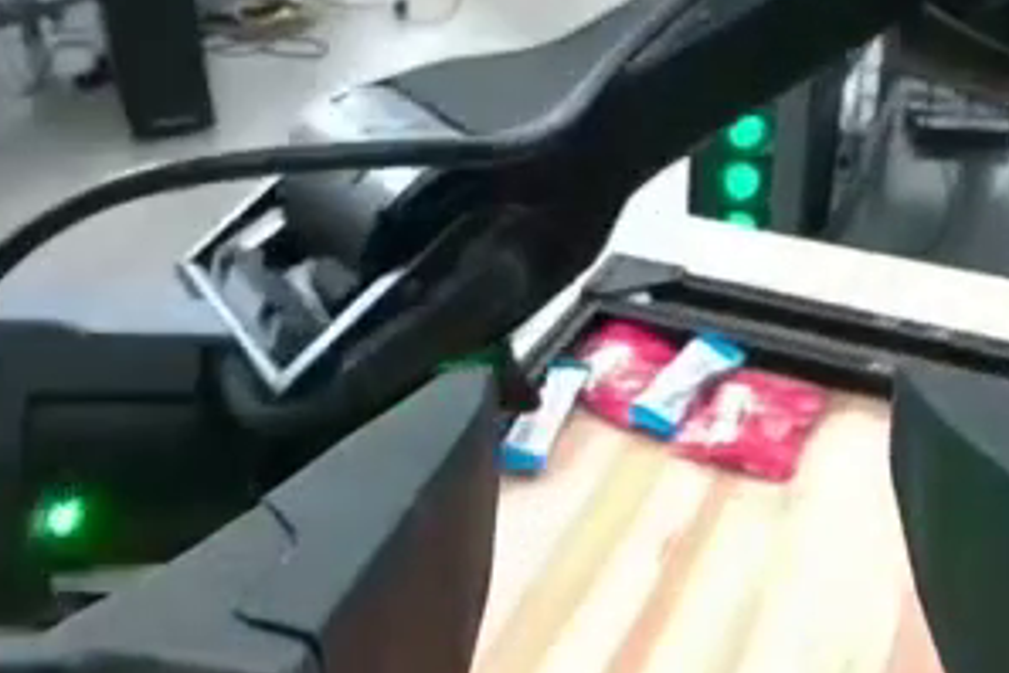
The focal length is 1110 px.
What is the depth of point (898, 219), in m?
2.406
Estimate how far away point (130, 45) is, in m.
3.155
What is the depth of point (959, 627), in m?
0.089
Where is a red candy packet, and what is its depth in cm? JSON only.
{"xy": [749, 429], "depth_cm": 66.6}
